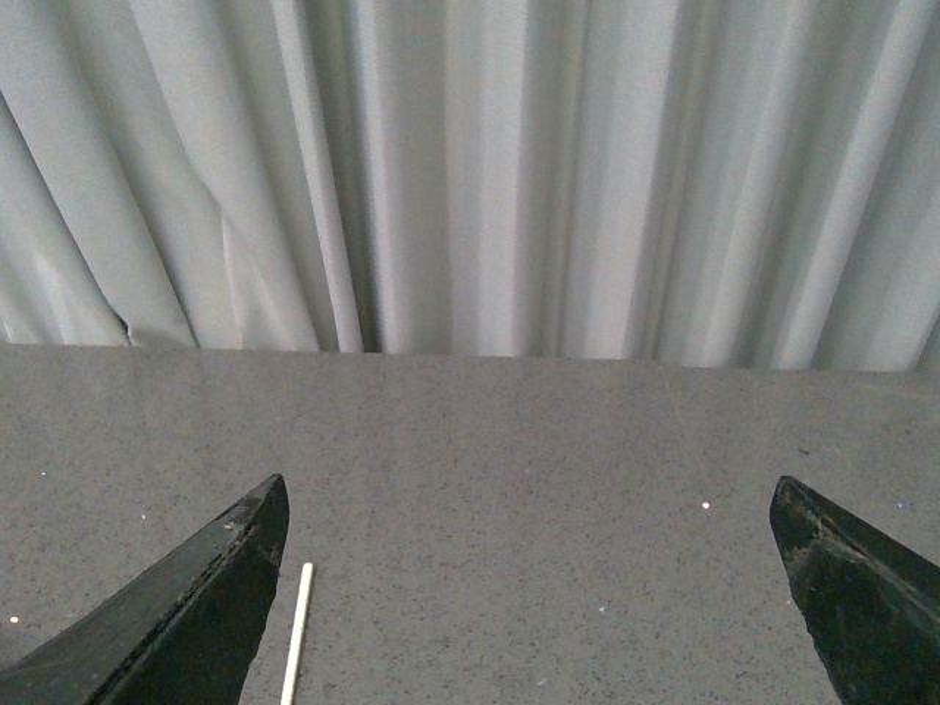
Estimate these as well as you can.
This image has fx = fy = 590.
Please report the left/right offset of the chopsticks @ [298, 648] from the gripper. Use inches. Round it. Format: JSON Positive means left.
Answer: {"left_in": 5}
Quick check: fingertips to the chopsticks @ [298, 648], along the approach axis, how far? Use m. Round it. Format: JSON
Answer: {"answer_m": 0.16}
